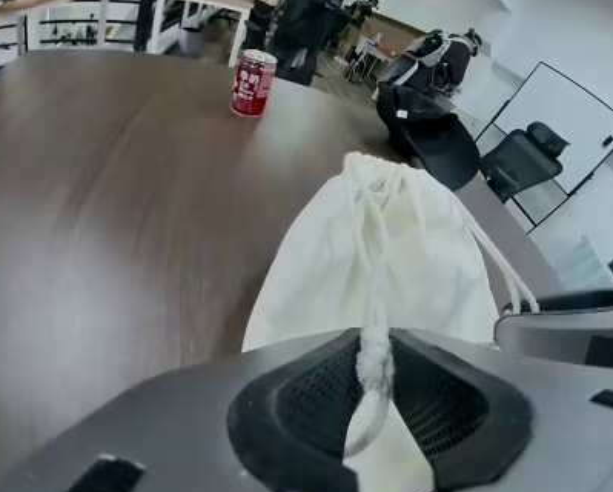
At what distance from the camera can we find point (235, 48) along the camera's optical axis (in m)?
1.61

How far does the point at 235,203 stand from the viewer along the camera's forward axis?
23.1 centimetres

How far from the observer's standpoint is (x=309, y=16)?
42.89 inches

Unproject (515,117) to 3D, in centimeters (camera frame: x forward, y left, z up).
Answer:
(149.8, -207.3, 131.4)

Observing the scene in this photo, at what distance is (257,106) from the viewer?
1.031 ft

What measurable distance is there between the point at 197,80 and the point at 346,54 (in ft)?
16.76

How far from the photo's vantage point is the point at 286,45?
1.30 m

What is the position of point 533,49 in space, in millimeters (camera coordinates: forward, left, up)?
(1146, -2307, 2137)

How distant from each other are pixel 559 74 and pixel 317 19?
7.591ft

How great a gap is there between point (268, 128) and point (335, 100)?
26.2 centimetres

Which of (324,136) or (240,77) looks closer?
(240,77)

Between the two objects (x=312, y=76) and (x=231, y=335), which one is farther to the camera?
(x=312, y=76)

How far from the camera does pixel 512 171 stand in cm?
104.8

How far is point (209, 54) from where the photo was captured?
2.21 m

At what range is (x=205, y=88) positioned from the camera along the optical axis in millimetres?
340

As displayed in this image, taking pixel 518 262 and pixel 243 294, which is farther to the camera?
pixel 518 262

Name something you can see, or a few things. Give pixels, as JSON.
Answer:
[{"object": "white drawstring", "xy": [374, 352]}]

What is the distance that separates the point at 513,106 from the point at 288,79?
228.2cm
